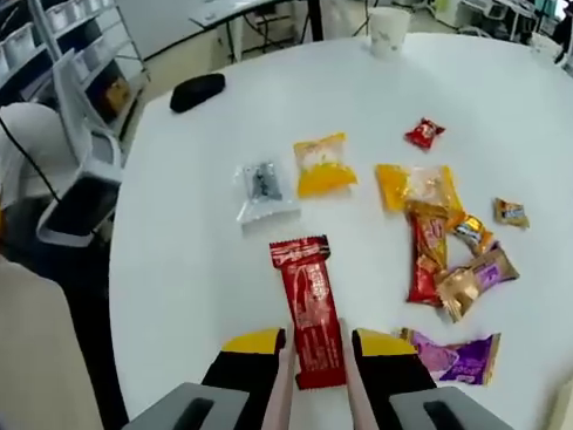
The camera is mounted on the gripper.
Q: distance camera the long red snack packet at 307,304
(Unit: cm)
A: 13.8 centimeters
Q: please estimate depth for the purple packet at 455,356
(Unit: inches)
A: 4.4 inches
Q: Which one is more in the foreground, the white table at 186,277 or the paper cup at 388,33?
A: The white table
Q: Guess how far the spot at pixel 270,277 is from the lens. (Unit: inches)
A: 7.6 inches
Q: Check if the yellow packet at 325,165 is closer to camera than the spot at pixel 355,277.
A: No
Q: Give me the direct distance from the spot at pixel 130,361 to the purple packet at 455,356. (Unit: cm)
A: 27.3 centimeters
